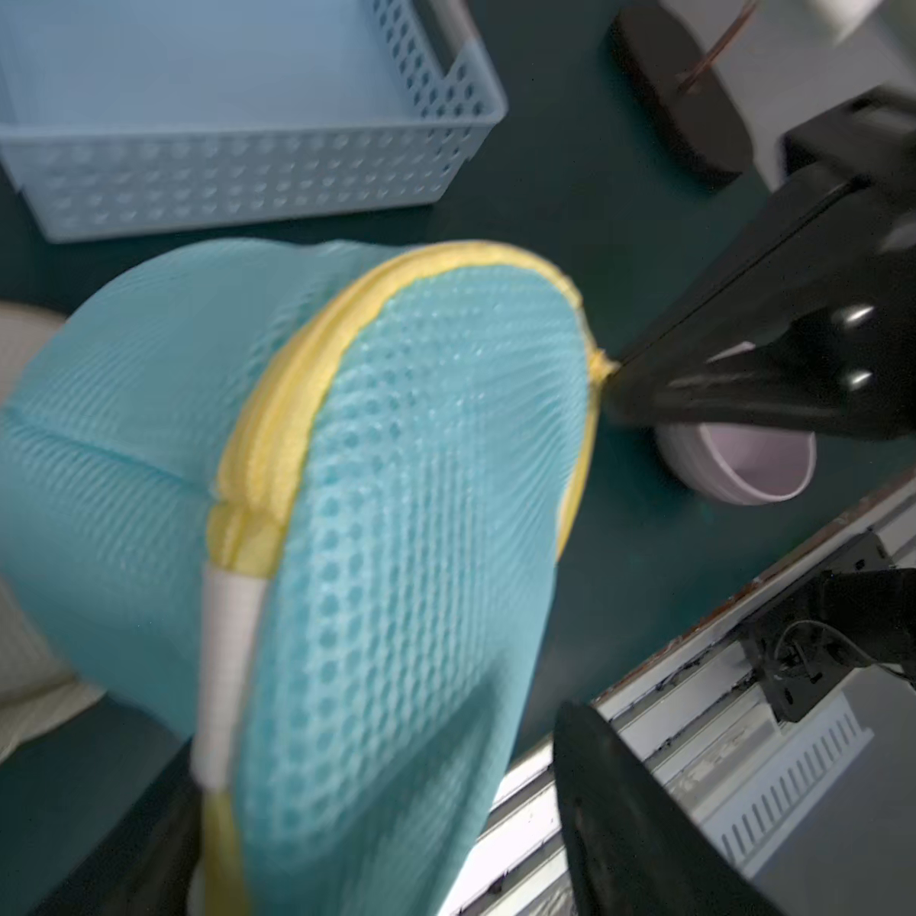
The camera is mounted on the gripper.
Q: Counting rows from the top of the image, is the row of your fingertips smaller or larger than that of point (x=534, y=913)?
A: Smaller.
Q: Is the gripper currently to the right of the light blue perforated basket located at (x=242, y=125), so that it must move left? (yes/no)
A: Yes.
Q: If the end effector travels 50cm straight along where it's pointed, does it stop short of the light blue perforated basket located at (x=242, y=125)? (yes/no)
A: No.
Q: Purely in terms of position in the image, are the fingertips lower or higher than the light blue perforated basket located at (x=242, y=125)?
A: Lower.
